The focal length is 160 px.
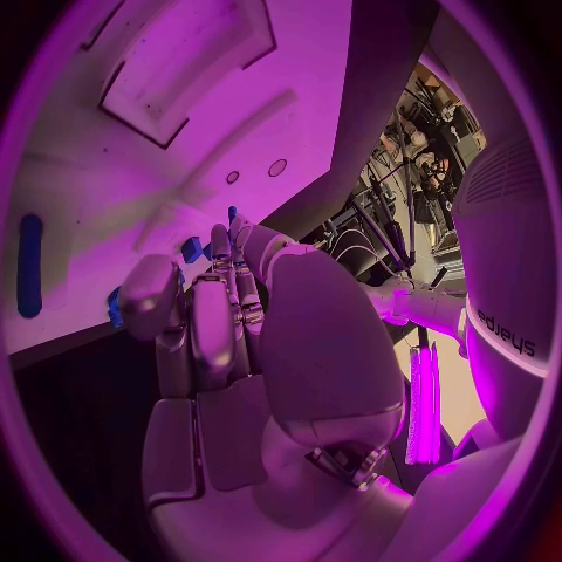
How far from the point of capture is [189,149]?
0.081 meters

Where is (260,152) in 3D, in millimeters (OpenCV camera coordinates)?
(-14, -89, 120)

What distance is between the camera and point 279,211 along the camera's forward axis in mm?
272

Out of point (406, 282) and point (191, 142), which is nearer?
point (191, 142)

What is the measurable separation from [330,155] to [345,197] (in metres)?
0.336

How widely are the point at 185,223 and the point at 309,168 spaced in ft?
0.556

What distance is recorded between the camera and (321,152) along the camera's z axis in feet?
0.578

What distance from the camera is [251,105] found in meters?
0.079

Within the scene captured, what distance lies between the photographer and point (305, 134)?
12.9 cm

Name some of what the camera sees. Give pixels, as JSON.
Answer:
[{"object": "task board", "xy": [141, 176]}]

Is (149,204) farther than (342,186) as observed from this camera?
No

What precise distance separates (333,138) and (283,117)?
0.330ft

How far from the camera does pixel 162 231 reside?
12.3 centimetres

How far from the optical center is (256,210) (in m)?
0.213

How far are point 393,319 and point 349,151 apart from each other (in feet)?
1.346

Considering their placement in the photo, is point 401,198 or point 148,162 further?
point 401,198

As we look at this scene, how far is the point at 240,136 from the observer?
0.310 feet

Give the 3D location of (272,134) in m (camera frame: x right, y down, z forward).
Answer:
(-0.004, -0.095, 0.107)
